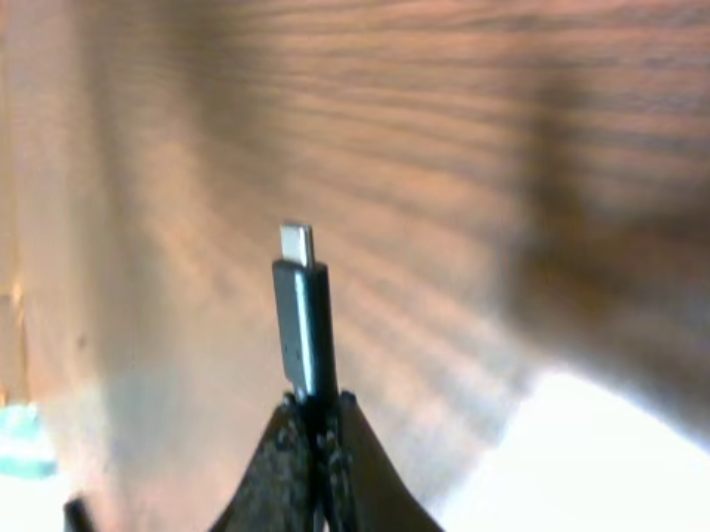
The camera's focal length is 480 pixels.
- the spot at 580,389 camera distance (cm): 10.3
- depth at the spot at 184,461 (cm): 27.1
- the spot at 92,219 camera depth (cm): 35.7
